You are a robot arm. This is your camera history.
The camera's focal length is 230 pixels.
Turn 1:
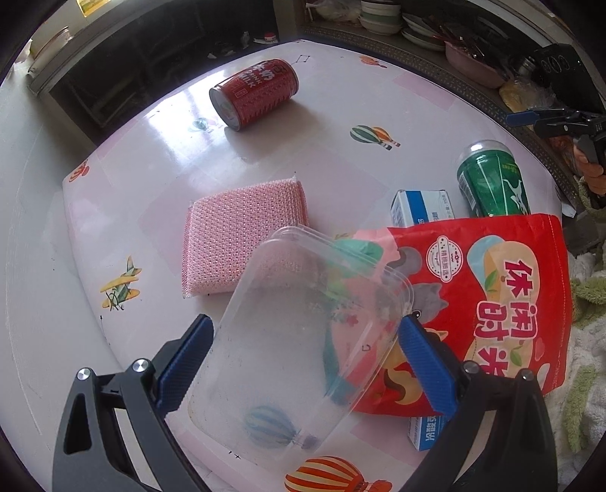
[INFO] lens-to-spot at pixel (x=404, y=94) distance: 9.9 inches.
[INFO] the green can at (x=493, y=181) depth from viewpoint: 5.4 inches.
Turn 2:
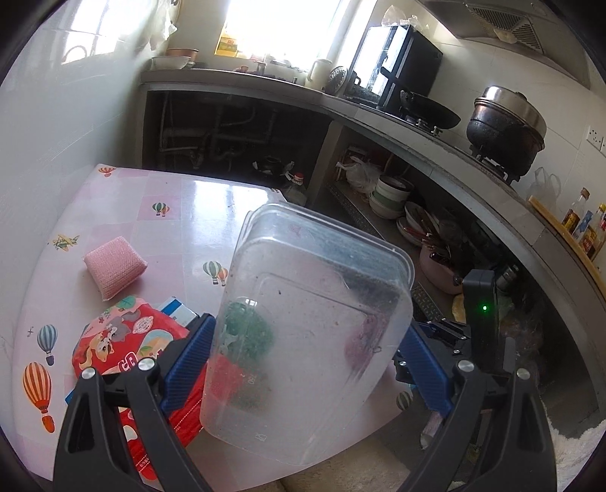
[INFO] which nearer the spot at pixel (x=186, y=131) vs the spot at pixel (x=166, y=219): The spot at pixel (x=166, y=219).
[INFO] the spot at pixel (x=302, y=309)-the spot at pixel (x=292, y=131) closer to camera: The spot at pixel (x=302, y=309).
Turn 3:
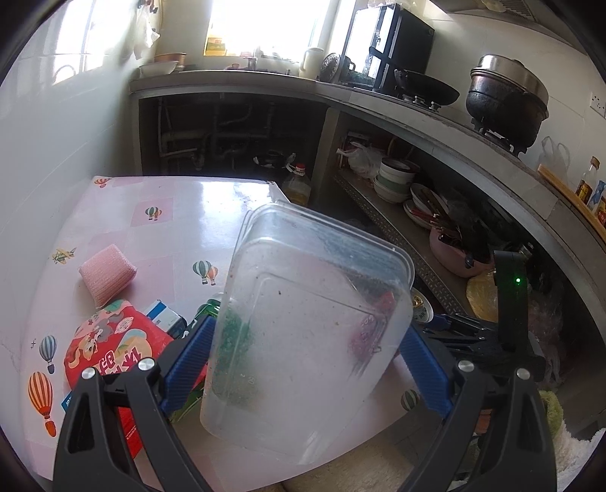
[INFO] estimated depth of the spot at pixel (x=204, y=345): 3.7 inches.
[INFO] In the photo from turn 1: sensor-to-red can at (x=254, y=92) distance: 7.8 inches.
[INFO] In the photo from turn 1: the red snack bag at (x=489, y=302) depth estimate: 4.3 inches.
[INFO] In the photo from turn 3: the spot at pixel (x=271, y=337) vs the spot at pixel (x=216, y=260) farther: The spot at pixel (x=216, y=260).
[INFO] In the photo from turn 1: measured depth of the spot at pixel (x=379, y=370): 5.2 inches.
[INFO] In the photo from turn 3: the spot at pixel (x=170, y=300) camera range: 11.0 inches.
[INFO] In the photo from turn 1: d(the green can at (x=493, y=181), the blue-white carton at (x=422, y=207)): 2.8 inches.
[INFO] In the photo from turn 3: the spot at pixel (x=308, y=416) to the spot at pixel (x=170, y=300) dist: 10.3 inches.
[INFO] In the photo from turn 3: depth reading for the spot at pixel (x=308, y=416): 3.9 inches.
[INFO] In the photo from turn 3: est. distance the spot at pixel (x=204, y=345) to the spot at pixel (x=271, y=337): 1.3 inches.
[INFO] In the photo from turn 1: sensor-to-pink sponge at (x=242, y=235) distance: 6.6 inches.
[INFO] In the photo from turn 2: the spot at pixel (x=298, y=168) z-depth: 59.1 inches.
